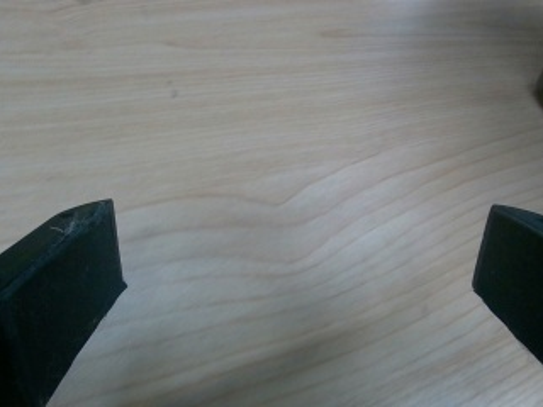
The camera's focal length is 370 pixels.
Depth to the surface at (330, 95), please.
The depth is 0.191 m.

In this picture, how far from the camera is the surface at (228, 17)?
0.216 m, roughly.

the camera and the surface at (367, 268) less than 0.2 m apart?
Yes

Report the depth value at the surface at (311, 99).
About 0.188 m from the camera.

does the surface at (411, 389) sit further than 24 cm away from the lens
No

